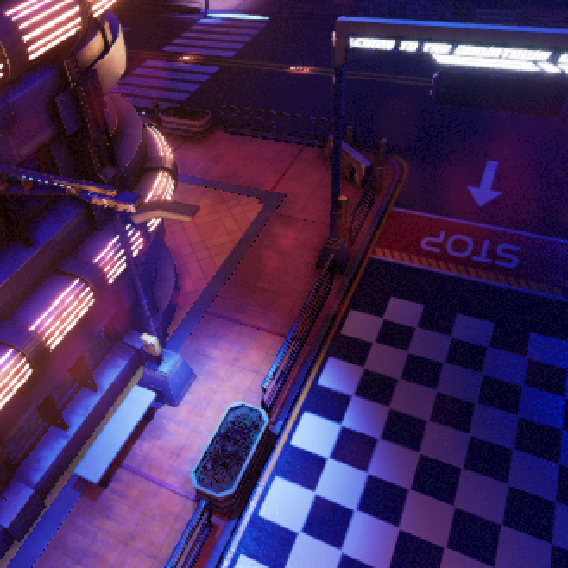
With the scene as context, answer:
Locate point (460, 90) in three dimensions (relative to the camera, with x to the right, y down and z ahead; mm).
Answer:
(3684, -4156, 12236)

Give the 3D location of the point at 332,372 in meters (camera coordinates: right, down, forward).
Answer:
(1.16, 2.27, 14.62)

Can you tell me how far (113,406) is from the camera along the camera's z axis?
13.7 m

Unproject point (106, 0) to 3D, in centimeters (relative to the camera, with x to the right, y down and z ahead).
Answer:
(-304, -480, 897)

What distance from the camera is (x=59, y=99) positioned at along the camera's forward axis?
929 cm

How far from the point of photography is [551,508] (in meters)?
12.1

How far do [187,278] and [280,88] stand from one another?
44.3 feet

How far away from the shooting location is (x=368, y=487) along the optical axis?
12413 millimetres

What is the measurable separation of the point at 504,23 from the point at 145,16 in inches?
848

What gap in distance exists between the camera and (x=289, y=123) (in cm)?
2191

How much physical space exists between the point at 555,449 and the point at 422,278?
580 centimetres

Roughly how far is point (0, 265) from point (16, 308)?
844 millimetres

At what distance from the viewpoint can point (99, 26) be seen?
10497mm

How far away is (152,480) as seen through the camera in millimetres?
12335

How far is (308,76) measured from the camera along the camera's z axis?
27236 mm

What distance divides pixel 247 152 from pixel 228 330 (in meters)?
9.38

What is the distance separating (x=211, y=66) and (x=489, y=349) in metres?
21.2

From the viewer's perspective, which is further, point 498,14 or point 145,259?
point 498,14

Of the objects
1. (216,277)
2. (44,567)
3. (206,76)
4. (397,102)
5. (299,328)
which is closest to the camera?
(44,567)

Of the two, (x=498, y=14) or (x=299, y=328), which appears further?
(x=498, y=14)

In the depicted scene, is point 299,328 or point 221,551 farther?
point 299,328

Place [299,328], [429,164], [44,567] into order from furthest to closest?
[429,164] > [299,328] > [44,567]

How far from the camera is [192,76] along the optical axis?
92.0 ft
